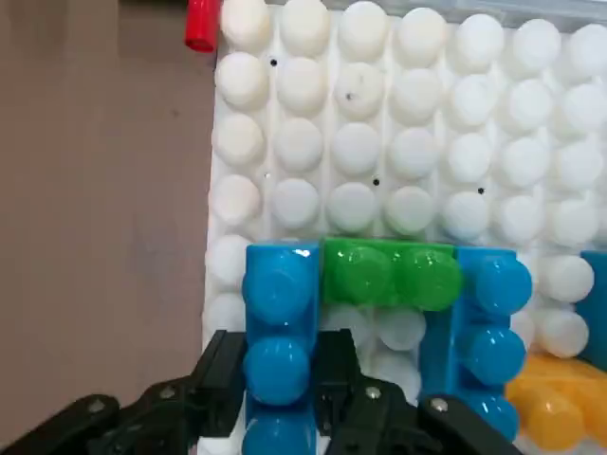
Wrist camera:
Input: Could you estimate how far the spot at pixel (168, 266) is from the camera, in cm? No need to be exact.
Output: approximately 23 centimetres
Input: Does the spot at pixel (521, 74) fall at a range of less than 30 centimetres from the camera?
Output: yes
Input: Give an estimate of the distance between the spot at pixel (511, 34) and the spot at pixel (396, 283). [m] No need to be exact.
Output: approximately 0.15 metres
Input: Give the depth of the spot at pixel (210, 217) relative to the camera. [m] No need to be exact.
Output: approximately 0.20 metres
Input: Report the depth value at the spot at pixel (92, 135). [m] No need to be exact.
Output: approximately 0.22 metres
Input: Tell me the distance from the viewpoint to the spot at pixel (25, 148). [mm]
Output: approximately 220 millimetres
